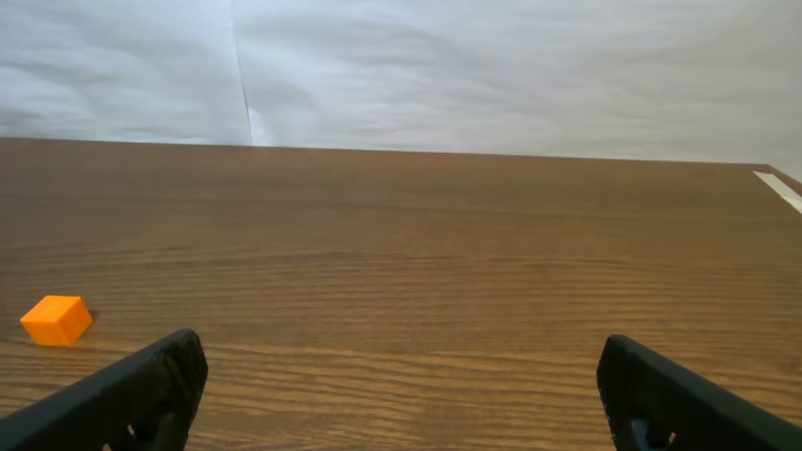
Relative to the jaws, the side-to-side position of the orange cube at pixel 57,321 is 25.0 cm left.
The orange cube at pixel 57,321 appears at a camera distance of 29.4 cm.
